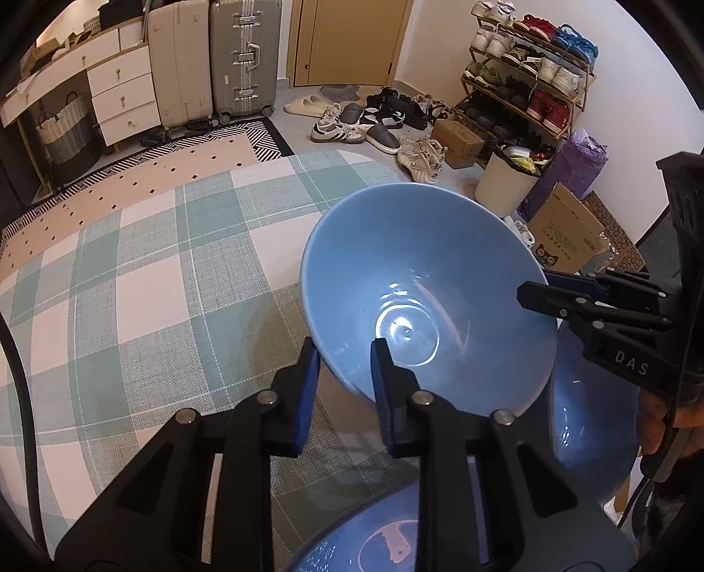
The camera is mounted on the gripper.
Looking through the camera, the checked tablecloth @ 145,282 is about 23.7 cm away.
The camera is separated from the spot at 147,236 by 26.9 cm.
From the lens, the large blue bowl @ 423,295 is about 24.2 cm away.
